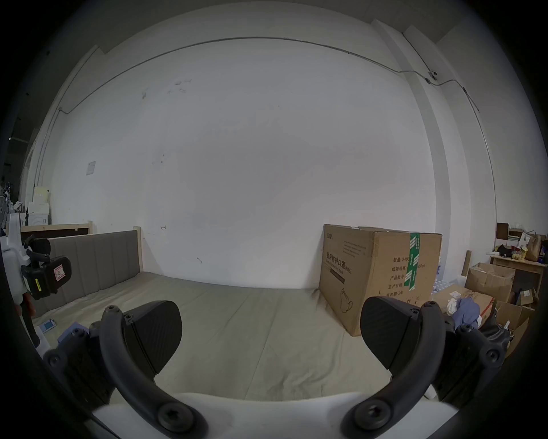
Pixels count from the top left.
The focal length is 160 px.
Quick one: the spot at pixel (244,269) or the spot at pixel (387,295), which is farther out from the camera?
Answer: spot at pixel (244,269)
does the spot at pixel (269,306) sit closer to the lens than the spot at pixel (275,201) does
Reply YES or NO.
Answer: YES.
For this image, determine the depth of the spot at pixel (330,105). Answer in millimetres.
Answer: 1152
Roughly how far is the spot at pixel (271,121) from the spot at pixel (387,295) in the actual scene, in millimetres?
Answer: 1369
What's the depth to the spot at pixel (271,121), in millimetres?
Answer: 1140
distance camera the spot at pixel (209,115)
Answer in millimetres.
Answer: 1118
What's the spatial distance between the spot at pixel (275,201) and the spot at pixel (330,105), in millimetres?
Answer: 1012
